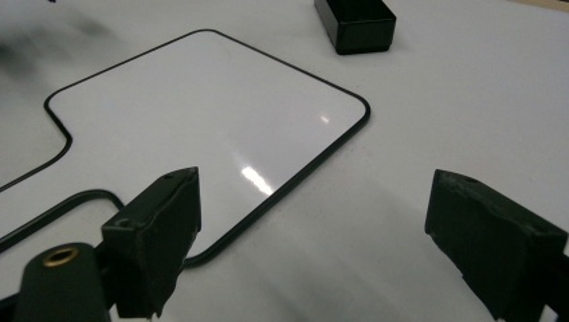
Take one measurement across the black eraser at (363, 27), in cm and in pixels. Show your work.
Actual span ≈ 6.0 cm
Opposite edges: (325, 27), (393, 27)
Span in pixels = 393 - 325 = 68 px
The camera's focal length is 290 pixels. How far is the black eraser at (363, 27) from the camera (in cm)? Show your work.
Distance = focal length * actual span / span in pixels = 290 * 6.0 / 68 = 25.6 cm
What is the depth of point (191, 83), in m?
0.23
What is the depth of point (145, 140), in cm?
18.8
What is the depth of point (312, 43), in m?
0.26
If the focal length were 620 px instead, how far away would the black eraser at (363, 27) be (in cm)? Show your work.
Distance = focal length * actual span / span in pixels = 620 * 6.0 / 68 = 54.7 cm
